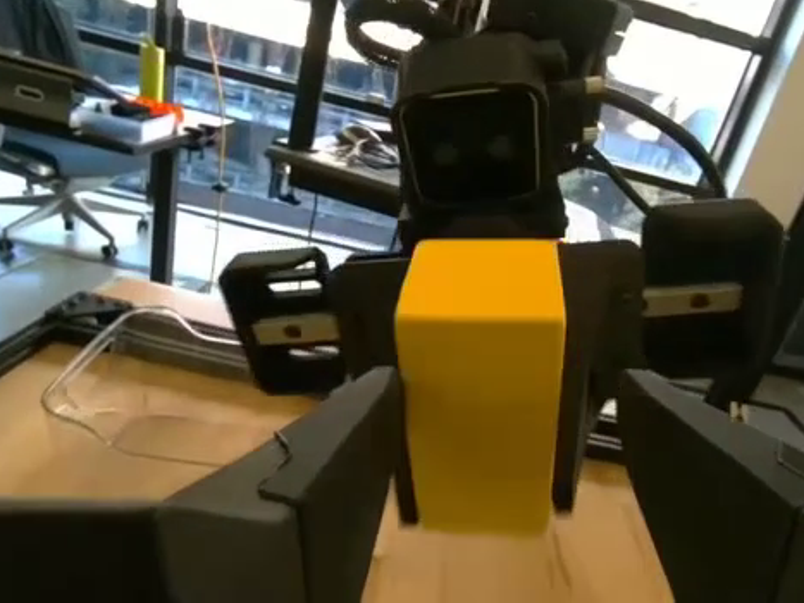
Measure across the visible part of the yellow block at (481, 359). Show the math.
Real span ≈ 6.7 cm
Opposite edges: (481, 240), (481, 531)
Span in the image = 531 - 240 = 291 px
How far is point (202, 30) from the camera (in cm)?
294.0
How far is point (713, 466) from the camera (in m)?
0.07
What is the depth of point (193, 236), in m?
2.80
